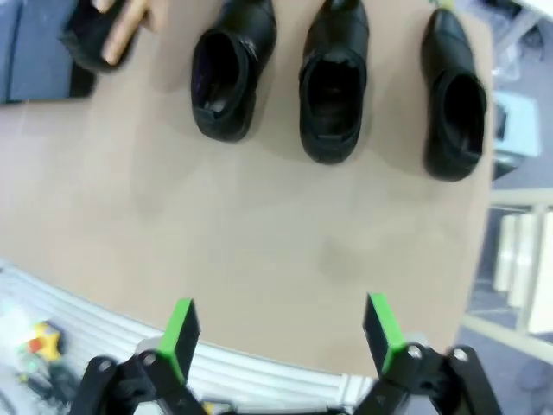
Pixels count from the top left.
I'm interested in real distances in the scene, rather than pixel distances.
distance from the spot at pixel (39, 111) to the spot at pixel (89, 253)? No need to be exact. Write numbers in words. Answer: Three hundred twenty-six millimetres
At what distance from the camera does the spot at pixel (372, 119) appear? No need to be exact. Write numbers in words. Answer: Four hundred millimetres
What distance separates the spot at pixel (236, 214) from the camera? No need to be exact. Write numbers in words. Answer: Four hundred thirty-one millimetres
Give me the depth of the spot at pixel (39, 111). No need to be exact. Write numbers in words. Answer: Four hundred ninety-one millimetres
